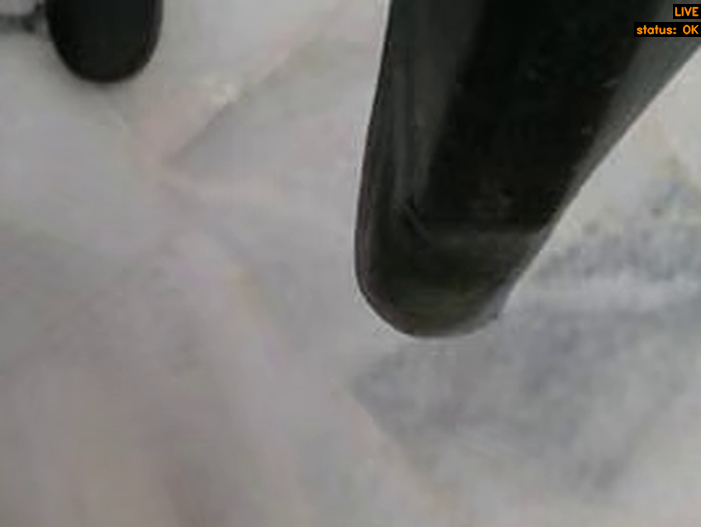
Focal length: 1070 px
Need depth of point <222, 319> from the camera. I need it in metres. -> 0.670
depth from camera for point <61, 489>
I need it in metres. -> 0.661
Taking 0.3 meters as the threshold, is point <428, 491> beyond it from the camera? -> Yes.
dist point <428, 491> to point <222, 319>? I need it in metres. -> 0.175
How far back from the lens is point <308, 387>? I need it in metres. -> 0.682
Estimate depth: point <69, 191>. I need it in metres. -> 0.650
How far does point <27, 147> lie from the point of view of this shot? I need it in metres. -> 0.644
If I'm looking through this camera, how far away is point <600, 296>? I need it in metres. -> 0.710
